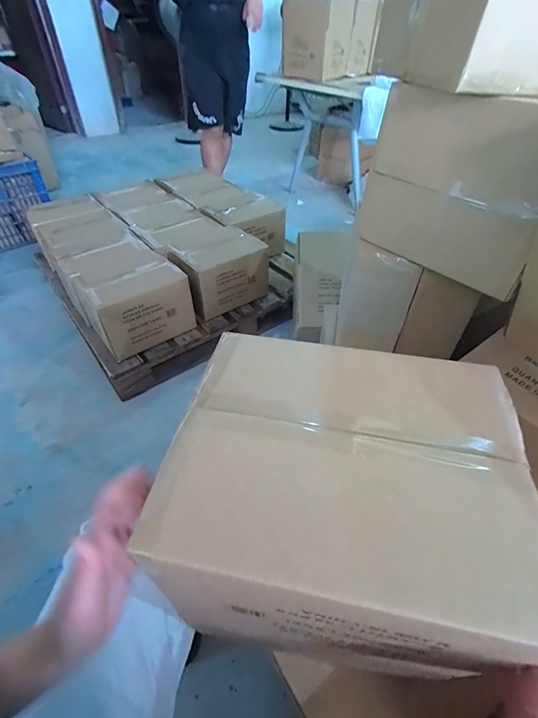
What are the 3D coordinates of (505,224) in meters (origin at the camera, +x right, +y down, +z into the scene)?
(0.343, -0.195, 0.508)

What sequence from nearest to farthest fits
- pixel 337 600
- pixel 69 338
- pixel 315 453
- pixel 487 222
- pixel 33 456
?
pixel 337 600 → pixel 315 453 → pixel 487 222 → pixel 33 456 → pixel 69 338

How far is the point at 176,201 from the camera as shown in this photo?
1630 mm

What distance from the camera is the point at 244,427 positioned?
1.031ft

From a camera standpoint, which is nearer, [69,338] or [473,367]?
[473,367]

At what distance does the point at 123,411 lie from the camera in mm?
1208

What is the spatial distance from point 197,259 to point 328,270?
51.8cm

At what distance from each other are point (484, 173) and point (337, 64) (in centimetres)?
212.5

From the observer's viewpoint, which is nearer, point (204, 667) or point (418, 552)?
point (418, 552)

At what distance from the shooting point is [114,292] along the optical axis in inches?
45.00

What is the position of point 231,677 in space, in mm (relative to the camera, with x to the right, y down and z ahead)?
(-76, 657, 721)

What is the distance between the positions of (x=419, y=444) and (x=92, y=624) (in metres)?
0.31

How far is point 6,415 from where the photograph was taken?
47.30 inches

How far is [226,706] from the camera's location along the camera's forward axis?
2.270 ft

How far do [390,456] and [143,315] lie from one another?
1.01m

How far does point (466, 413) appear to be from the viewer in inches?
12.98

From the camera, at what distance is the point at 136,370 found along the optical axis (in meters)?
1.20

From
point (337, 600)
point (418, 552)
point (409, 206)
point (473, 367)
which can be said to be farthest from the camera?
point (409, 206)

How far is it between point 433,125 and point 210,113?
1.97m

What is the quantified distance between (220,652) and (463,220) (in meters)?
0.96

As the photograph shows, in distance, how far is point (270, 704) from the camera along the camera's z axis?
67.2cm

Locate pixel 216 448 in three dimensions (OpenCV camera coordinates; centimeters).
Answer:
(-4.5, 7.7, 30.3)

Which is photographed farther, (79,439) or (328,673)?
(79,439)
